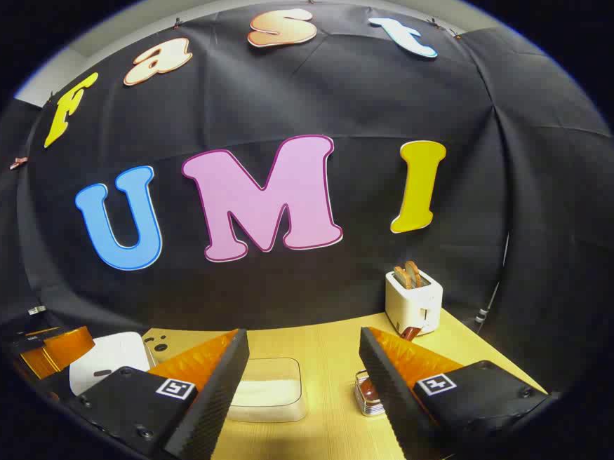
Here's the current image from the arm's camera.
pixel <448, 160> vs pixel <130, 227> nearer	pixel <130, 227>
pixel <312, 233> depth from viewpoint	554 mm
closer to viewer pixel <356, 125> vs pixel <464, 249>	pixel <356, 125>
